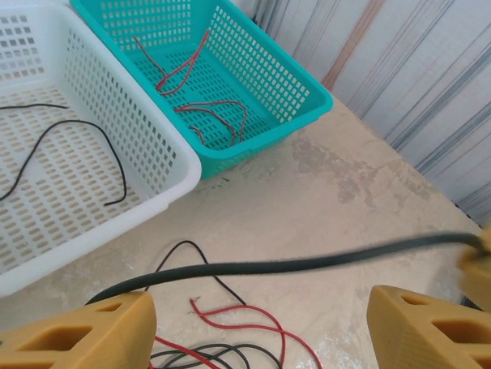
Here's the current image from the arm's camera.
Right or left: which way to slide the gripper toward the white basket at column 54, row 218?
Left.
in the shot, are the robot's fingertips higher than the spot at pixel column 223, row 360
Yes.
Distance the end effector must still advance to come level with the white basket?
236mm.
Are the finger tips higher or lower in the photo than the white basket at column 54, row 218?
Lower.
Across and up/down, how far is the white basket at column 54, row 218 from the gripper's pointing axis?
Left 234mm / down 119mm.
